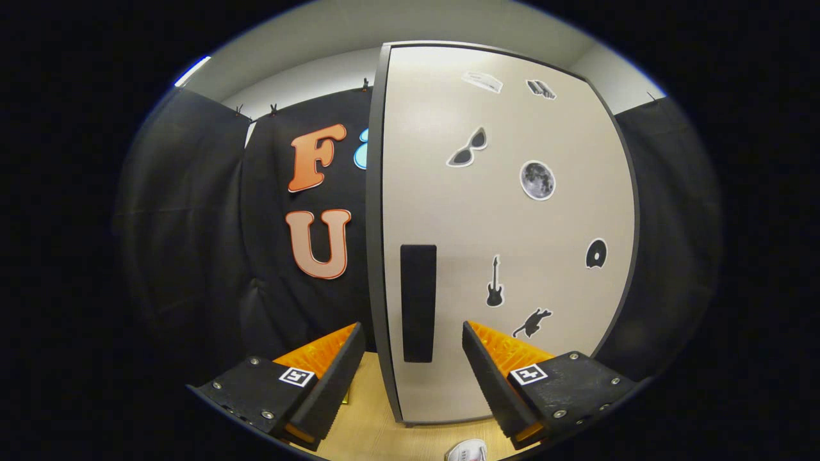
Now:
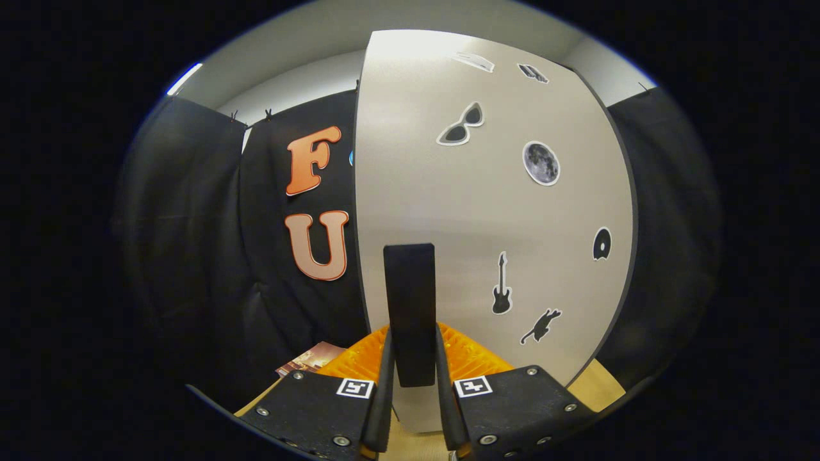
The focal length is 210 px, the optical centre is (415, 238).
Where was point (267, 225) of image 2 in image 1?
[267, 221]
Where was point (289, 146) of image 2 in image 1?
[293, 142]
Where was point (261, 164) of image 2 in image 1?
[263, 159]
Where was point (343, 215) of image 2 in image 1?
[346, 214]
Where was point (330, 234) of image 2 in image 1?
[332, 233]
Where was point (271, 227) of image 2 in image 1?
[271, 223]
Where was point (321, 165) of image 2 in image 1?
[325, 163]
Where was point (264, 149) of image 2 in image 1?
[268, 144]
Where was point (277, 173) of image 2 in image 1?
[279, 169]
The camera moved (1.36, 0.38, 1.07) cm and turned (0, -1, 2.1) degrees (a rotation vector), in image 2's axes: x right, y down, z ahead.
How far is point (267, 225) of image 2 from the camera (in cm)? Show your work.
Match in image 1: (267, 221)
Lens distortion: too large to triangulate
Estimated depth ≈ 72.6 cm
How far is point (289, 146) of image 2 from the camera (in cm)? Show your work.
Match in image 1: (293, 142)
Lens distortion: too large to triangulate
Estimated depth ≈ 68.9 cm
